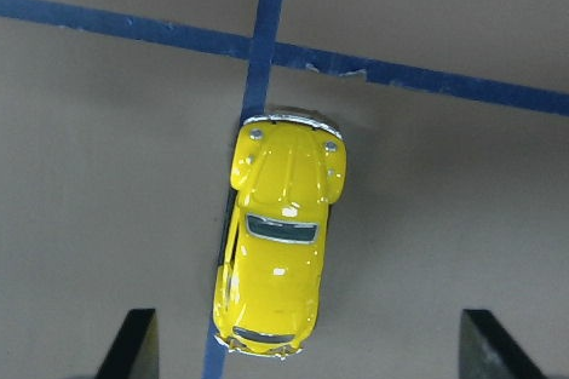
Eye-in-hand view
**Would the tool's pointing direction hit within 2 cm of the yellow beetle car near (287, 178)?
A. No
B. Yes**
A

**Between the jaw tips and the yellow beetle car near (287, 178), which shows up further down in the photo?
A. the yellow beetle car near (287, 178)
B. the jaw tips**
B

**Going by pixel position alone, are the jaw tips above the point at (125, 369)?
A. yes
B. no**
A

